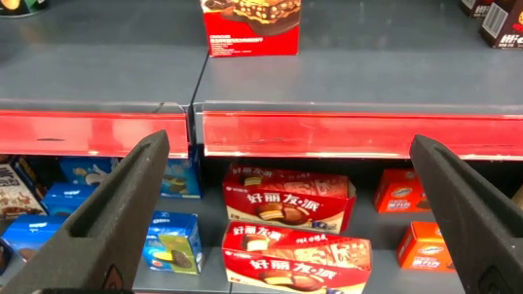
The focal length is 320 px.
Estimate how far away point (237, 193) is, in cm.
60.4
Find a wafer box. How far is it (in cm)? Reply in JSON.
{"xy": [249, 5], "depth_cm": 30.4}
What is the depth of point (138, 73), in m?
0.320
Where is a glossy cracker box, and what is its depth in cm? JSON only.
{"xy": [278, 258], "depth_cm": 49.5}
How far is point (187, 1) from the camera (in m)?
0.461
